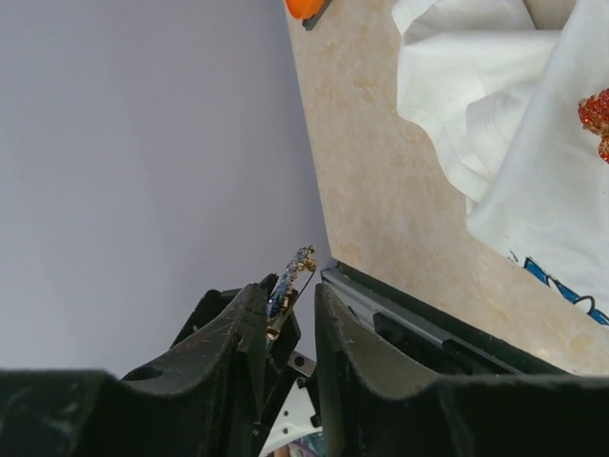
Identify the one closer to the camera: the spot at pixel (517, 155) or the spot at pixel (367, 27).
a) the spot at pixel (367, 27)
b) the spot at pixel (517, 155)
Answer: b
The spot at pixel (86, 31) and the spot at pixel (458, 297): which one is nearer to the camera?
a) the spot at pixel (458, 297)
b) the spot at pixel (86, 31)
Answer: a
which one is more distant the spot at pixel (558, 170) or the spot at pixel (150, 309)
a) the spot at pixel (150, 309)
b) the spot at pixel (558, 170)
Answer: a
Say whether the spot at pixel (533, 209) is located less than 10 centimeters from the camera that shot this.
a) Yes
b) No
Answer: b
